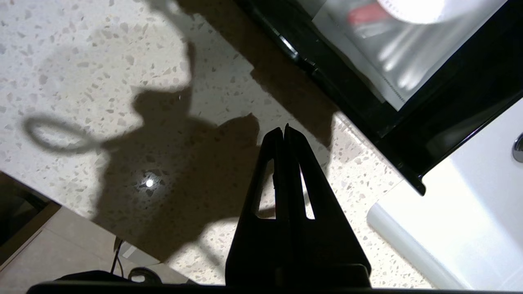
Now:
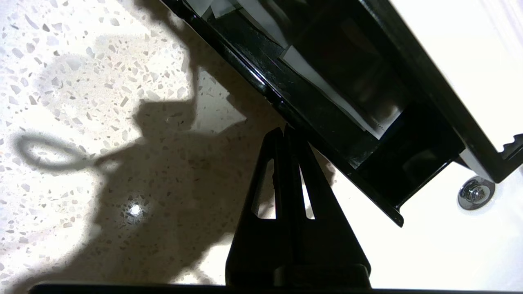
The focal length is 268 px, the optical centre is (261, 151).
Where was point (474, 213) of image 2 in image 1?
out of view
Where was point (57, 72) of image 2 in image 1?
out of view
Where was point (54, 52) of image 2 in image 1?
out of view
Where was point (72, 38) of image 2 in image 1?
out of view
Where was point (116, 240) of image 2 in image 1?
[211, 130]
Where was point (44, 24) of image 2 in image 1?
out of view
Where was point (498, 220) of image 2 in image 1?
out of view
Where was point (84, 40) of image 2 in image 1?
out of view
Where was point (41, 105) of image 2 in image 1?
out of view
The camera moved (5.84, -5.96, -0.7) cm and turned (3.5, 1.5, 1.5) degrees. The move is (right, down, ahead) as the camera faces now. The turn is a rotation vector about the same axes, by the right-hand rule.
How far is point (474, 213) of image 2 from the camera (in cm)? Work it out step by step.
Same point in image 1: out of view, so can't triangulate
Depth by eye ≈ 39.4 cm
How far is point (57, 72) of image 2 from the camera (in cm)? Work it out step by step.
Same point in image 1: out of view, so can't triangulate
Depth by eye ≈ 13.5 cm
